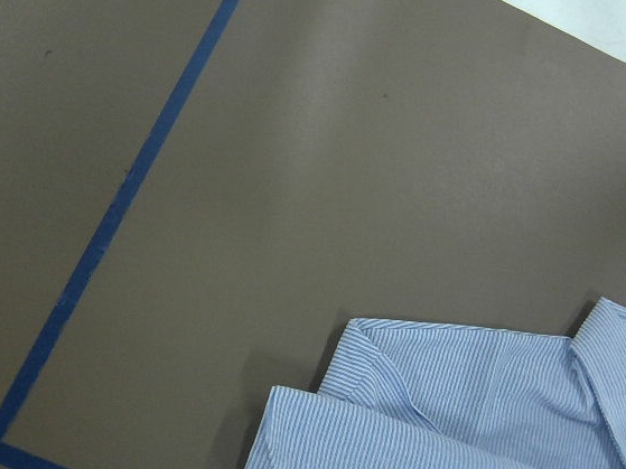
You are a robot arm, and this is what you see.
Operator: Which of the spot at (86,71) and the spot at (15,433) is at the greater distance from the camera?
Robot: spot at (86,71)
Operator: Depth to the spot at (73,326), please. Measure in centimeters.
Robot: 27.7
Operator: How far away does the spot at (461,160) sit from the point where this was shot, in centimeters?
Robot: 35.2
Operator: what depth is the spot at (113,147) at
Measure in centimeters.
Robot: 30.5
